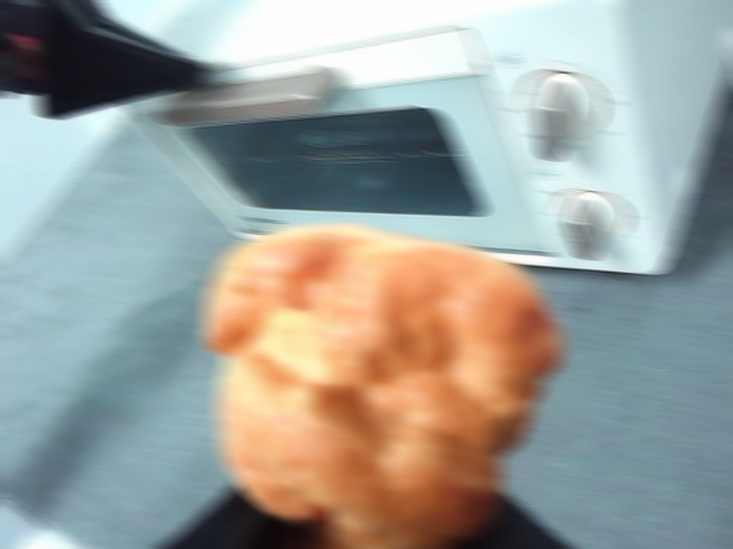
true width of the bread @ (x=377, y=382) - 1.8 inches
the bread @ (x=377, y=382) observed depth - 3.1 inches
